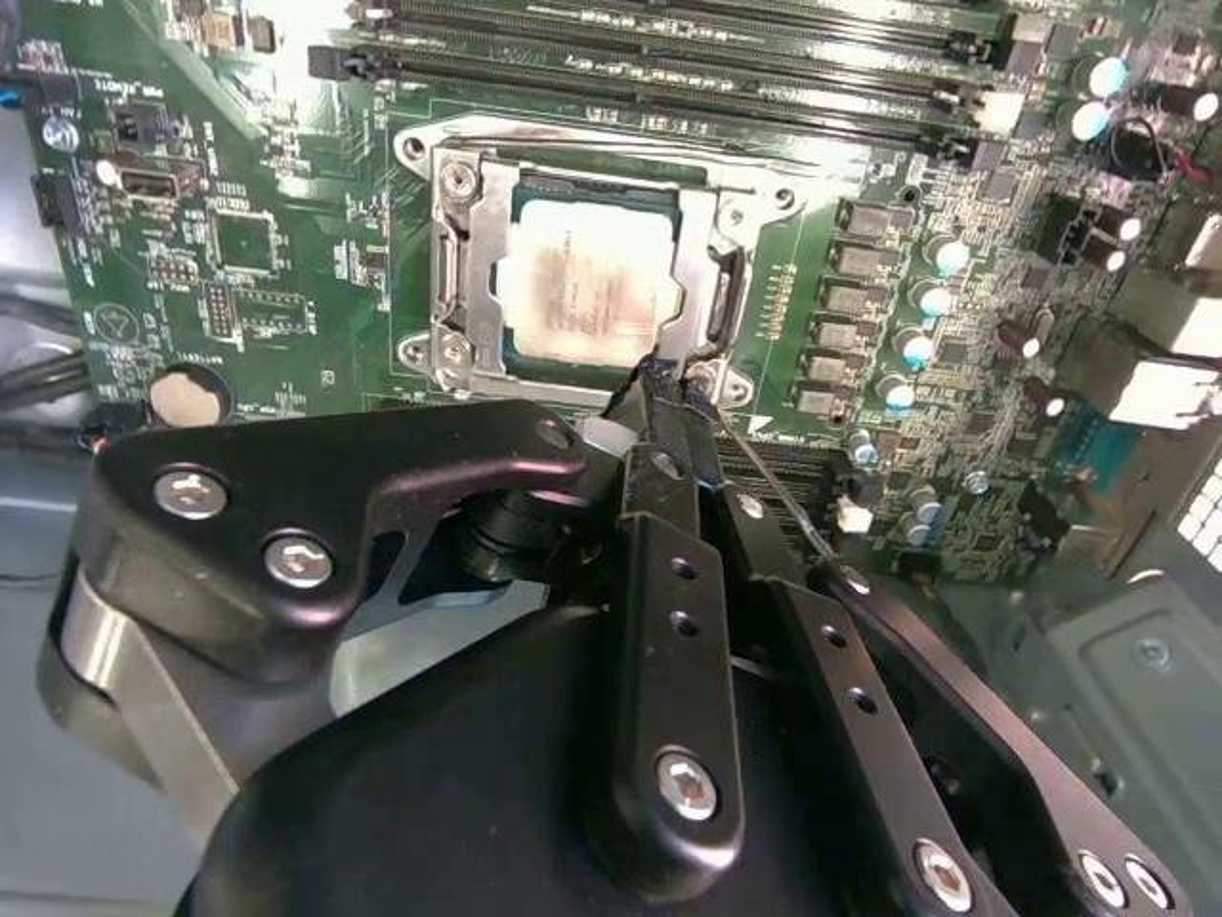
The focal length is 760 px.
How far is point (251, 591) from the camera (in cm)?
6.4
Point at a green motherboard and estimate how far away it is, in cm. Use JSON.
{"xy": [871, 211], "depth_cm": 18.8}
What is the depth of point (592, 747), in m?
0.067
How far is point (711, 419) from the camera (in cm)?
15.3
